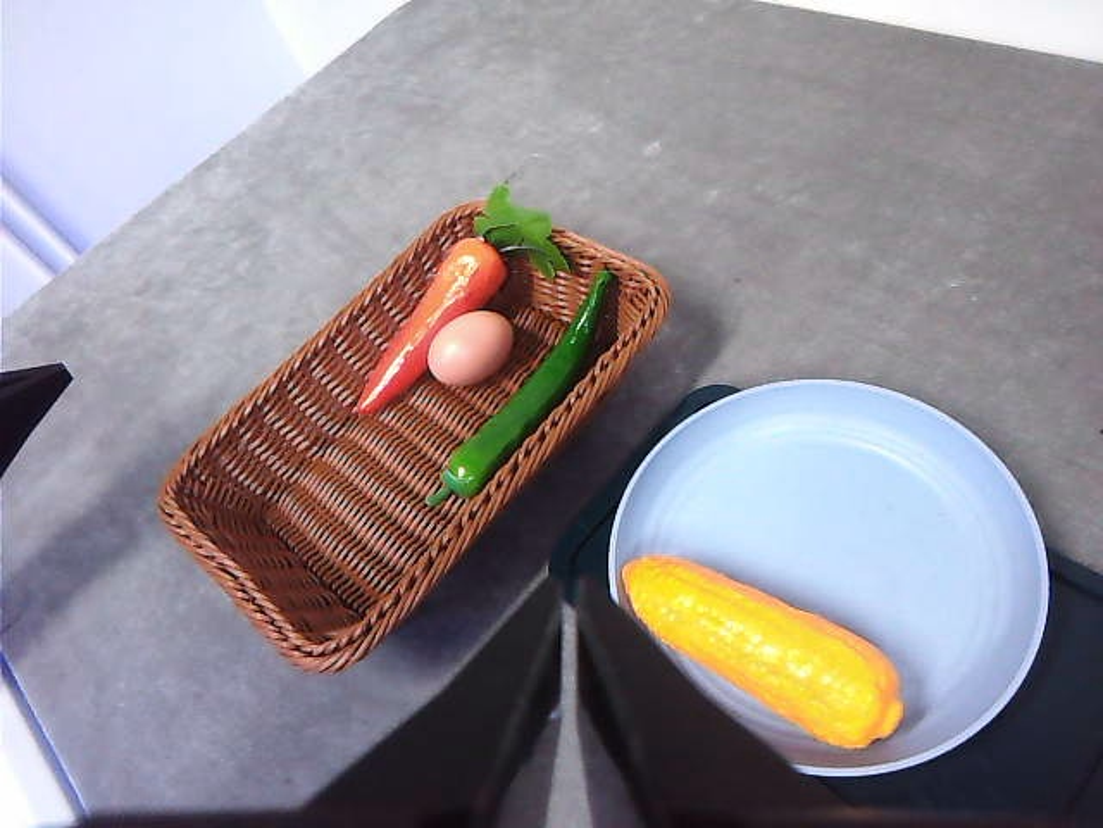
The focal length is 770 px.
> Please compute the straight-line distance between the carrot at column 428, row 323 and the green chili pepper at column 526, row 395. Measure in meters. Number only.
0.092
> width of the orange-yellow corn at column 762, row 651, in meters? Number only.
0.043
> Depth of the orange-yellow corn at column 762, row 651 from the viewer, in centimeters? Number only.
34.2
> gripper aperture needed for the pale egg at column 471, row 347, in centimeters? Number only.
5.3
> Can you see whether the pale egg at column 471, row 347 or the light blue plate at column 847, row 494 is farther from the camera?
pale egg
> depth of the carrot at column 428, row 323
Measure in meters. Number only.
0.507
